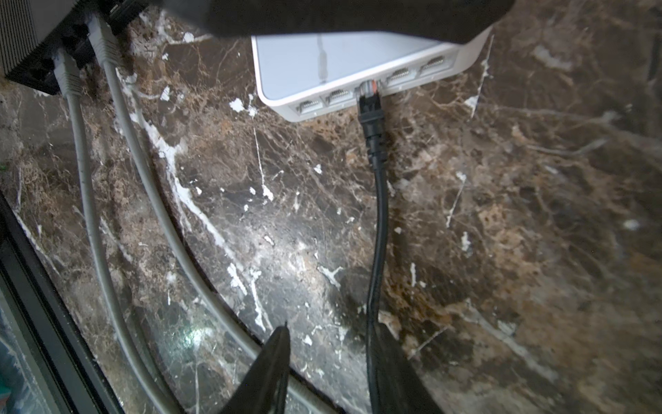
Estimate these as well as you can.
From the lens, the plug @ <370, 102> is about 0.104 meters away.
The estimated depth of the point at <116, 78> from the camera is 0.165 meters.
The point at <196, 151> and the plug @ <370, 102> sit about 0.119 meters from each other.
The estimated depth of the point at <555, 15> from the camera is 0.096 meters.
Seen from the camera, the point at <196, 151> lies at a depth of 0.154 meters.
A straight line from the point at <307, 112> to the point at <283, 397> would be 0.119 meters long.
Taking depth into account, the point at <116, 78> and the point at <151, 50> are 0.030 meters apart.
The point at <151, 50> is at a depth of 0.169 meters.
